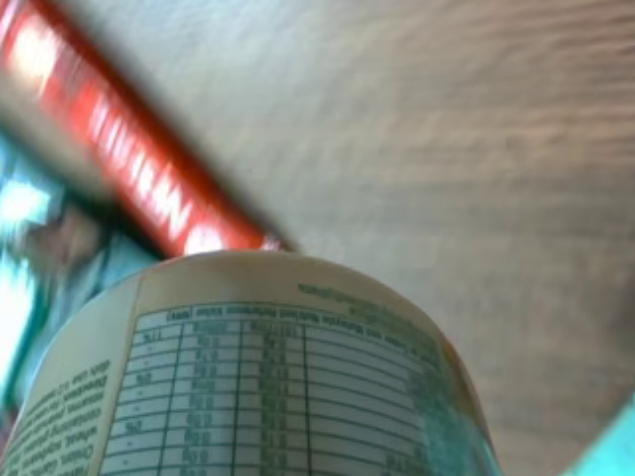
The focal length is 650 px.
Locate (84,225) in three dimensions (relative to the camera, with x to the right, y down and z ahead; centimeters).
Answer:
(-8.2, -0.5, 21.8)

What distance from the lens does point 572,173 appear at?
0.163 m

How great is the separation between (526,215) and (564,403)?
0.188ft

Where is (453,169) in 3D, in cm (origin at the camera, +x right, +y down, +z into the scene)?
(3.5, -1.8, 17.3)

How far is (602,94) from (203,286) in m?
0.113

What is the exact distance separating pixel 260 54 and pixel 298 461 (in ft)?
0.462

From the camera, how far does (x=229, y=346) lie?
0.240 feet

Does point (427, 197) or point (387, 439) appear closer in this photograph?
point (387, 439)

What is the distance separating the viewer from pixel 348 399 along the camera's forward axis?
2.81 inches

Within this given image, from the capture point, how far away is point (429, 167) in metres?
0.176

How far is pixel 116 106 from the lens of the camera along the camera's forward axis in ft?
0.658

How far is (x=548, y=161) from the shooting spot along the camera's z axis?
0.164 metres

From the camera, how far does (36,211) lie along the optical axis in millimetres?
232

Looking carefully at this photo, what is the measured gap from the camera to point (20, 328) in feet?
0.692

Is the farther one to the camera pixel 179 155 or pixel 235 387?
pixel 179 155

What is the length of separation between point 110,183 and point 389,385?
17.3 centimetres

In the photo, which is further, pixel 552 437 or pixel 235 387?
pixel 552 437

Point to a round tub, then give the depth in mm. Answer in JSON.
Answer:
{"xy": [253, 423], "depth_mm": 65}
